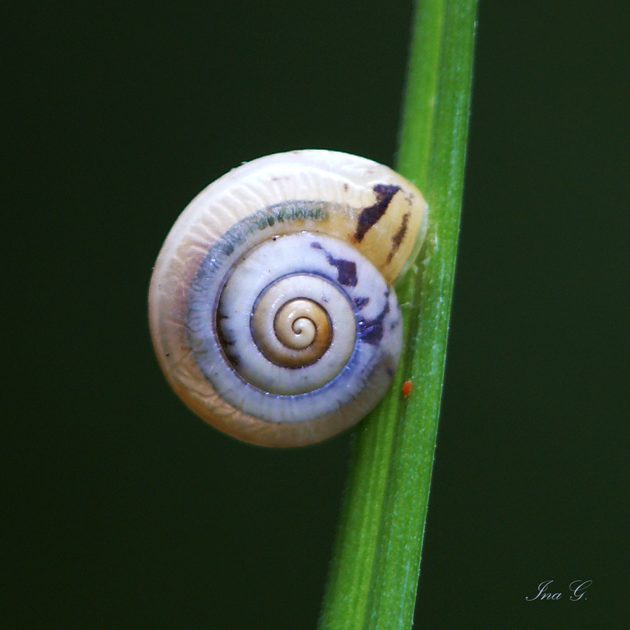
Prompt: Tell me the distance between the camera and the snail shell. Use m.
Response: 0.037 m

Prompt: How far from the spot at pixel (369, 346) is the snail shell located at (285, 295)? Use m.
Response: 0.003 m

Prompt: Tell me the distance between the spot at pixel (450, 200) and the spot at pixel (377, 424). Use m.
Response: 0.008 m

Prompt: Quick one: depth of the spot at pixel (296, 158)? Use m.
Response: 0.038 m

Prompt: Estimate how far from the lens the spot at pixel (450, 200) is. Use m.
Response: 0.037 m

